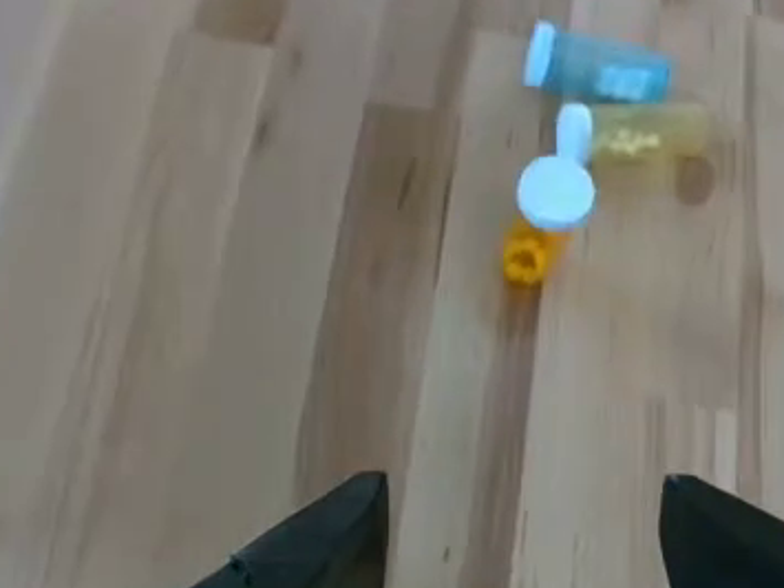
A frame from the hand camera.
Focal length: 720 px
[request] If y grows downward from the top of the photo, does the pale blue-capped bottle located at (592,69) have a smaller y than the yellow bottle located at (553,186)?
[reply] yes
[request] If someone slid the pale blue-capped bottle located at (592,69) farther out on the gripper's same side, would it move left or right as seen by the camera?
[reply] right
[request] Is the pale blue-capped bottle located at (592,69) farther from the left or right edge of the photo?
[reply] left
